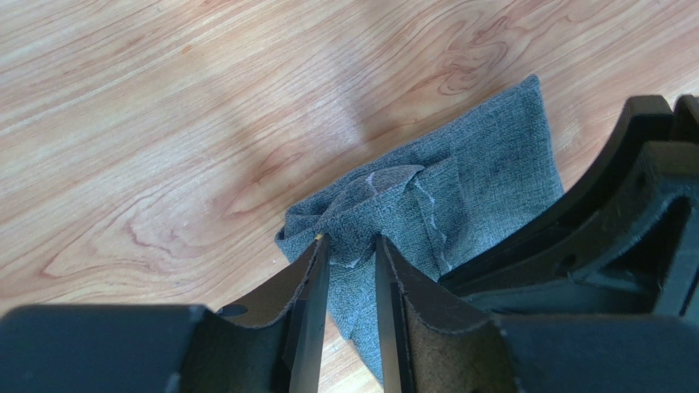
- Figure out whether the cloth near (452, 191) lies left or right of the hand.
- Hmm, right.
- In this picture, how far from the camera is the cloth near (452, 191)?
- That's 18.7 cm.
